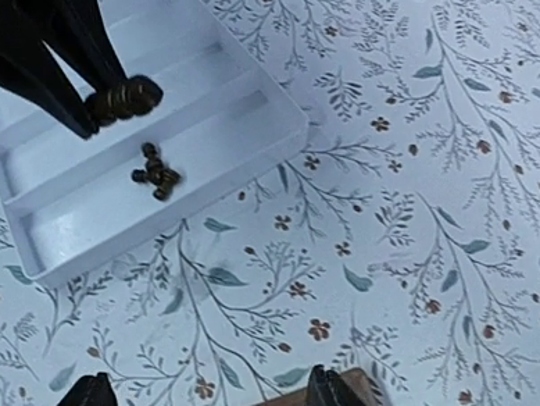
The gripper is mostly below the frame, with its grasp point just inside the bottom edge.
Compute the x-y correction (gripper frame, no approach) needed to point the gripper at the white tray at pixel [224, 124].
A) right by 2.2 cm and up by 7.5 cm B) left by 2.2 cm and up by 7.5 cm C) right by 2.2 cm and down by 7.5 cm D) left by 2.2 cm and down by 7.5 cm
C
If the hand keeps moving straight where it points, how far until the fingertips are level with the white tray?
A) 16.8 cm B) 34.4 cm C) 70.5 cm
B
